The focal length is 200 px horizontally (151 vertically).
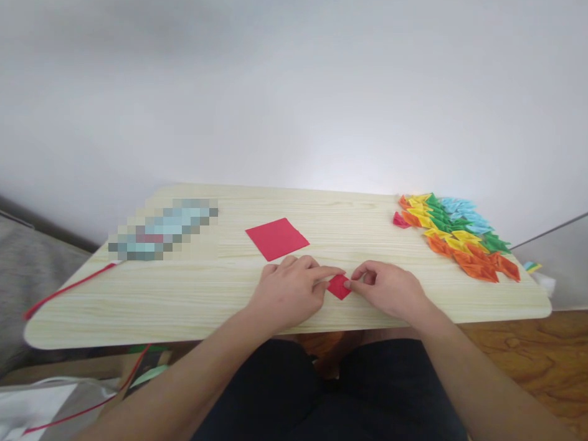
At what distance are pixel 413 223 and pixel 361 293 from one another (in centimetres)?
26.2

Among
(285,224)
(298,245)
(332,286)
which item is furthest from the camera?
(285,224)

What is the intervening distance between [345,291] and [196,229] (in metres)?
0.315

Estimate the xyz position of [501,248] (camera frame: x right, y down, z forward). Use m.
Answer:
(0.463, 0.087, 0.342)

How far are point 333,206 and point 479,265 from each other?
0.351 metres

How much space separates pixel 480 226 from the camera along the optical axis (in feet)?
1.288

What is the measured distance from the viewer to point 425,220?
1.343 feet

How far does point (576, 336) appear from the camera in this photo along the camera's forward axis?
690 millimetres

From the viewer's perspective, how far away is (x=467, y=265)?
0.323 m

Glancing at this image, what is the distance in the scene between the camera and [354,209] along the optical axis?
1.481ft

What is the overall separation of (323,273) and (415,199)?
0.363 meters

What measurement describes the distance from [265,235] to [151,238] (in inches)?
7.17

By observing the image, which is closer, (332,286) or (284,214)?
(332,286)

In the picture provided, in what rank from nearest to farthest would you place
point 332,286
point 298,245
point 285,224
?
point 332,286 → point 298,245 → point 285,224

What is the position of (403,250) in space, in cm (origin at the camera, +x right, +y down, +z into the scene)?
(22.5, 8.3, 36.7)

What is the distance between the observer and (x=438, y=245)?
35.9 centimetres

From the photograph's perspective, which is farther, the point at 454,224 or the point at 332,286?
the point at 454,224

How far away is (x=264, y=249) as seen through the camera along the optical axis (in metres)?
0.384

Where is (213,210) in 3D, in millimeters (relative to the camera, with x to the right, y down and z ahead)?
(-151, -26, 448)

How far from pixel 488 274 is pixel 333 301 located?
315mm

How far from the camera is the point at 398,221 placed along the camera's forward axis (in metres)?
0.416

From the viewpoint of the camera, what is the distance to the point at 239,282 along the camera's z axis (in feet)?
1.201

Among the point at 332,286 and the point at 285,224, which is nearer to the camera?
the point at 332,286
